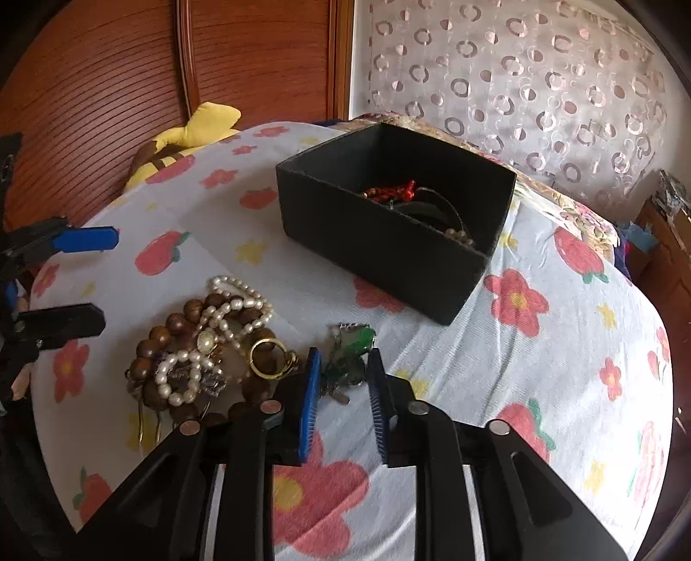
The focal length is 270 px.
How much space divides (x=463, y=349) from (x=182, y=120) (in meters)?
0.944

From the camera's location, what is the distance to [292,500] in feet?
0.284

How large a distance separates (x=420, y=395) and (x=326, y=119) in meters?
1.346

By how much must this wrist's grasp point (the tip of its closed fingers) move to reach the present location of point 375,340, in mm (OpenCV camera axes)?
(15, -11, 7)

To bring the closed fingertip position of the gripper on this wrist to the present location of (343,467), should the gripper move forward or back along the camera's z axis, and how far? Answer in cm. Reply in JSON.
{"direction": "back", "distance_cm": 3.1}

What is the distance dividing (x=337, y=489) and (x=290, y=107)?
1.200 meters

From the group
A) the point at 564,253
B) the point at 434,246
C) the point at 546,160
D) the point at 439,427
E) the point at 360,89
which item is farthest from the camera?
the point at 360,89

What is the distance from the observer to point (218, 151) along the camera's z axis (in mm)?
305

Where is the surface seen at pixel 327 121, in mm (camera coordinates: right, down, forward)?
(-81, -824, 1100)

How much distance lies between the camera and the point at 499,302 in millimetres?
155

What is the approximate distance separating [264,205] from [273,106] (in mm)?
926

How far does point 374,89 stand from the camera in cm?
167.6

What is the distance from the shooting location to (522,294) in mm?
159

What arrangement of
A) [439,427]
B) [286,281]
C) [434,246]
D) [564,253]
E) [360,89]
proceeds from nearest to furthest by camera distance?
[439,427] < [434,246] < [286,281] < [564,253] < [360,89]

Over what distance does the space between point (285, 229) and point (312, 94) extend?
1137 millimetres

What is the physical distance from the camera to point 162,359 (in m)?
0.105

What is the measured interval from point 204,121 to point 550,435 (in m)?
0.771

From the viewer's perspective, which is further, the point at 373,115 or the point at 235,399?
the point at 373,115

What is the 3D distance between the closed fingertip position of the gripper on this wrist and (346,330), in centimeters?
1.7

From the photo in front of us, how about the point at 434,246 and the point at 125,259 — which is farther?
the point at 125,259

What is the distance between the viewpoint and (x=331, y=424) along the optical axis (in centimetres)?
11.0

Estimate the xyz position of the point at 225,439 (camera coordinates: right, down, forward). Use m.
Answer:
(-0.036, 0.045, 0.065)

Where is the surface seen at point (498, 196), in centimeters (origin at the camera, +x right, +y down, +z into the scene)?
(12.0, -7.3, 17.2)

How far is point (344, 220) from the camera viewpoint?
13.7 cm

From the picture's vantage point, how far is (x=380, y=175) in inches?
8.97

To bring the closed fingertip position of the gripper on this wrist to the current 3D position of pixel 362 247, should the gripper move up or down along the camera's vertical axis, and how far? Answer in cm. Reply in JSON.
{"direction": "up", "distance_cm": 6.0}

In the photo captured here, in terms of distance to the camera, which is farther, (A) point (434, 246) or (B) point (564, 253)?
(B) point (564, 253)
